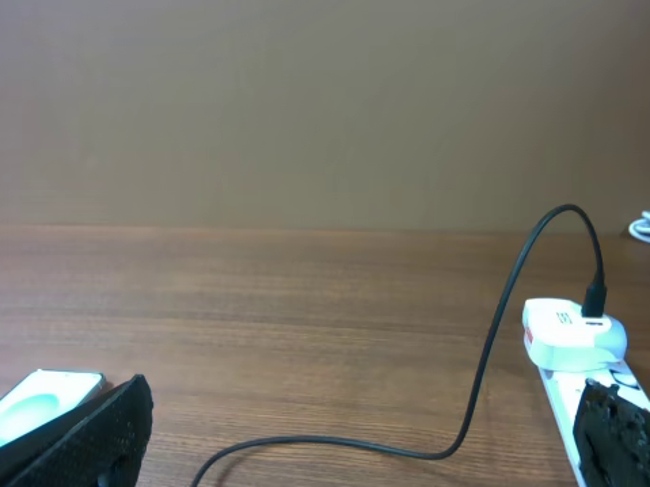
[INFO] the phone left or right of hand: left
[INFO] the phone observed depth (inches): 13.6
